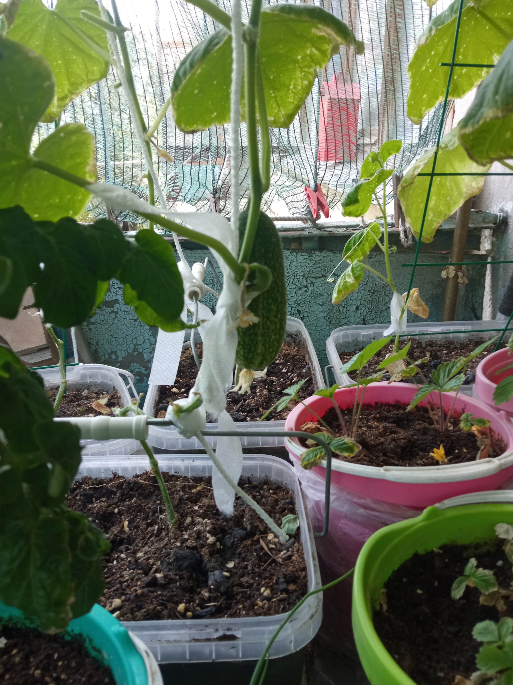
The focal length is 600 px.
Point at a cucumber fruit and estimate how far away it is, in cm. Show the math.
Pixel: (265, 302)
Edge pixels: (261, 368), (268, 217)
Apparent size = sqrt((268 - 261)**2 + (368 - 217)**2) = 151 px
Real size ~ 13.0 cm
Depth = focal length * real size / apparent size = 600 * 13.0 / 151 = 51.7 cm
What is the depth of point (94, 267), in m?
0.435
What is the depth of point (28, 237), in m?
0.413
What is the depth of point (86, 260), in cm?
43.0
